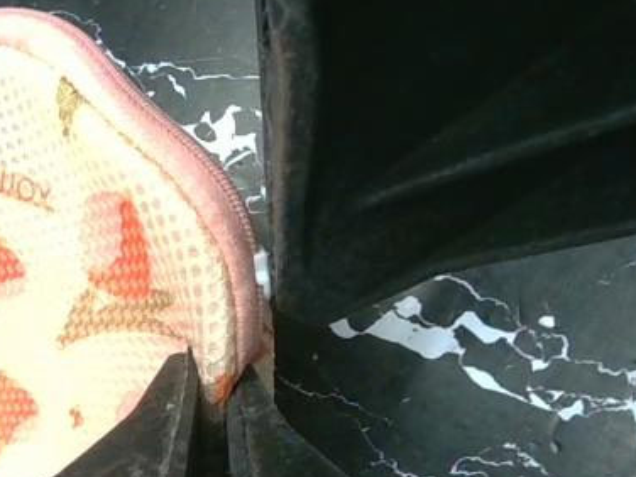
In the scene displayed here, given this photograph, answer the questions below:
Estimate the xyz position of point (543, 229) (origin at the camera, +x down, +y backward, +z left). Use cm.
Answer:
(-0.1, -10.8, -3.1)

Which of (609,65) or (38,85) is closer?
(609,65)

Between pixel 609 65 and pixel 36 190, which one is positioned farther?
pixel 36 190

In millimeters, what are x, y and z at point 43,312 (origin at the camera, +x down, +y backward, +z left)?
(17, -165, 65)

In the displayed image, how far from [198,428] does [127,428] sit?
0.03 meters

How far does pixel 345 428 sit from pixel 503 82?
17.9 cm

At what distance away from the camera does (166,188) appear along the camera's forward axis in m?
0.14

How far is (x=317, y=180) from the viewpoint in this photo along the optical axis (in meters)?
0.10

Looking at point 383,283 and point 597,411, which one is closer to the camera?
point 383,283

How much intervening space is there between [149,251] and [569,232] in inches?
3.01

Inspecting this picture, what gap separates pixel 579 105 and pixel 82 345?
119mm

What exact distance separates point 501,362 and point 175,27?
0.566 feet

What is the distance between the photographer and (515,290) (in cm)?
24.3

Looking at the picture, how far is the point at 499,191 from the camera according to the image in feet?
0.35

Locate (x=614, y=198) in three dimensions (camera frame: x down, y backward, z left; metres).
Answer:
(-0.005, -0.101, -0.038)

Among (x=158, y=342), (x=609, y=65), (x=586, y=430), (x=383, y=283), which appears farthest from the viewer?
(x=586, y=430)

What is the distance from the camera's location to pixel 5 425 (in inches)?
7.29

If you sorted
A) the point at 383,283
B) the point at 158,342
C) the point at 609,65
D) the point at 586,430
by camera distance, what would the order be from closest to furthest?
1. the point at 609,65
2. the point at 383,283
3. the point at 158,342
4. the point at 586,430

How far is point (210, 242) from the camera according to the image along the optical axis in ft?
0.43

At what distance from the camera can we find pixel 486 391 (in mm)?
240

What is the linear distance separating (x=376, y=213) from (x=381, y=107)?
2.1 centimetres

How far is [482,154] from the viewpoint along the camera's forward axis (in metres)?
0.09

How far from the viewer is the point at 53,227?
0.508ft
